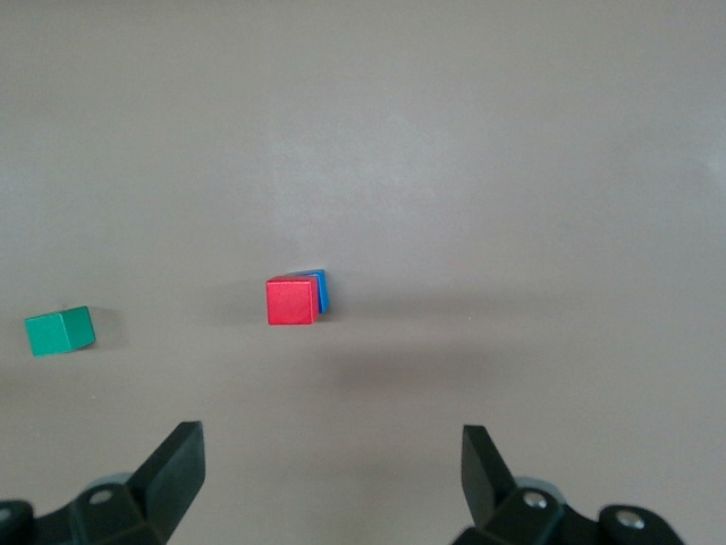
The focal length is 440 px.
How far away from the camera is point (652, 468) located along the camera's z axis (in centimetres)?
57.8

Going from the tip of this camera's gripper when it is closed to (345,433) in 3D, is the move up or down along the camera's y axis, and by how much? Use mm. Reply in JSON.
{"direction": "down", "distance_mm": 153}

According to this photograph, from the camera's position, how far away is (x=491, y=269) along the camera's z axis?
0.559 metres

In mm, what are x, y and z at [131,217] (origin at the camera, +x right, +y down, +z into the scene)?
(-306, -74, 567)

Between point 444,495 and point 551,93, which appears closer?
point 551,93

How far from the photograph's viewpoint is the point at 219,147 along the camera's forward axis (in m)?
0.554

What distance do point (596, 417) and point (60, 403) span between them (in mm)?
724

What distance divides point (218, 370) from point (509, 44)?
55.5 cm

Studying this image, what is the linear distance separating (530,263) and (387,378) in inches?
9.28

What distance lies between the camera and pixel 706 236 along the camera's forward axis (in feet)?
1.790

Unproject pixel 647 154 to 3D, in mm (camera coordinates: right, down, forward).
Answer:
(348, -148, 538)

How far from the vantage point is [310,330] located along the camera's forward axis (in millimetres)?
575

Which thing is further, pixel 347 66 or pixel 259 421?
pixel 259 421

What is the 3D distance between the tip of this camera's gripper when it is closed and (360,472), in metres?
0.477

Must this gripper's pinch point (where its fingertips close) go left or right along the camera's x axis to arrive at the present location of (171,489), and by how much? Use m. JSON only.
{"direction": "left", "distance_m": 0.045}

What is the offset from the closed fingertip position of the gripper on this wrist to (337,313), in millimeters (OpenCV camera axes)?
(-26, -8, 407)

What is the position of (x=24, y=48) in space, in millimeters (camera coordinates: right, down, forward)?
(-431, -285, 550)

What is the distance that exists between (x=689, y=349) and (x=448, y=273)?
326 mm

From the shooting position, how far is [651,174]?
1.771 ft

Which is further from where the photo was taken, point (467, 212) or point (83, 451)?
point (83, 451)

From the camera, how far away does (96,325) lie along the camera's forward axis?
58.4cm

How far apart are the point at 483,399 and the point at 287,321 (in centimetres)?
28.4

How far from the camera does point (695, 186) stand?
0.540 meters

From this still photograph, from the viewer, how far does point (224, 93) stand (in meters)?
0.547

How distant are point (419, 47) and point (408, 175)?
155 millimetres
